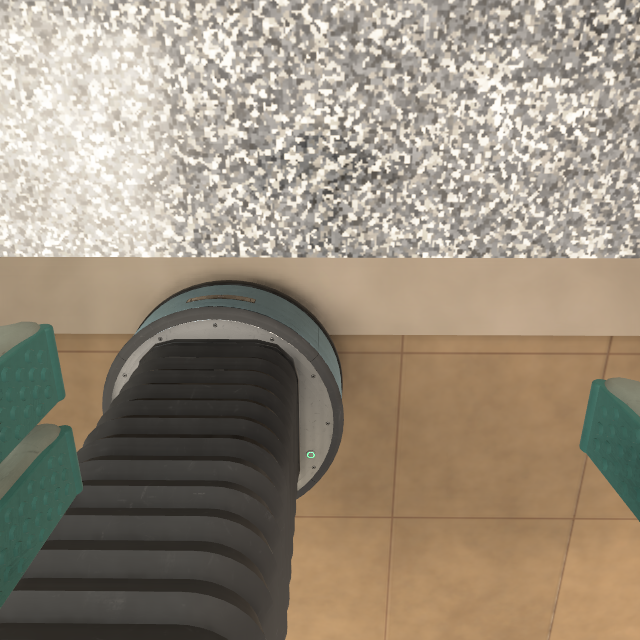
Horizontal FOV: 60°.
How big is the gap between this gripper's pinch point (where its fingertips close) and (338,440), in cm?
106.6

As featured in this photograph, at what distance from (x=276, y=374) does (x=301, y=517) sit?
705mm

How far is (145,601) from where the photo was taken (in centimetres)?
52.2

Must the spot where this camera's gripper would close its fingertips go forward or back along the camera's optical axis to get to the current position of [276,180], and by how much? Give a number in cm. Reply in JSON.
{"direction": "forward", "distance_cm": 19.9}

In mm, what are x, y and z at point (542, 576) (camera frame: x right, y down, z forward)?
(644, 743, 1614)

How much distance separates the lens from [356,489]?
1508 millimetres

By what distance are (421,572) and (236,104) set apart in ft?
5.218

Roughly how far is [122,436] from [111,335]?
0.628 m

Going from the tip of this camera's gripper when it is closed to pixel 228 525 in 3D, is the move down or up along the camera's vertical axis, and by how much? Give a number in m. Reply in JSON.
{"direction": "down", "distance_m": 0.208}

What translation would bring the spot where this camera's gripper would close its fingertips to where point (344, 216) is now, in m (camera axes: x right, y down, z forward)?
(0.013, -0.084, 0.206)

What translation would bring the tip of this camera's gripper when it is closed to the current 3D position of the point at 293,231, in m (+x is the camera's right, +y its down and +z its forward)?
(-0.018, -0.075, 0.210)

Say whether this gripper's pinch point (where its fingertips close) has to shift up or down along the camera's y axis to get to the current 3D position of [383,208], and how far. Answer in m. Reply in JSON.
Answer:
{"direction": "up", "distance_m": 0.088}

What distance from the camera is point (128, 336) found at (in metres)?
1.350

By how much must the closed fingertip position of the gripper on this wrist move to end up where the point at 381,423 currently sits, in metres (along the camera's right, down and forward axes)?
(0.157, 0.245, 1.301)

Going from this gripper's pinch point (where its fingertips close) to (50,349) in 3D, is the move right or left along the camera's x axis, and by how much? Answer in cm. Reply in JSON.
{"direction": "left", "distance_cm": 6.0}

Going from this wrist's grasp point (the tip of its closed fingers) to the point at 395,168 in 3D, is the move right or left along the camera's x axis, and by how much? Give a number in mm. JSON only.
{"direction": "right", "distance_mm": 43}

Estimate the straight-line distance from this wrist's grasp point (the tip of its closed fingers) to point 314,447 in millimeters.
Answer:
1072

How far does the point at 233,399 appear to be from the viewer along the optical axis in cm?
88.0

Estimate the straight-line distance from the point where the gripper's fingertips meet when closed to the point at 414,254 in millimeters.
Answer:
230

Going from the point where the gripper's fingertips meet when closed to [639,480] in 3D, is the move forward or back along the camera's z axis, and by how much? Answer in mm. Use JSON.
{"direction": "back", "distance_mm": 23}
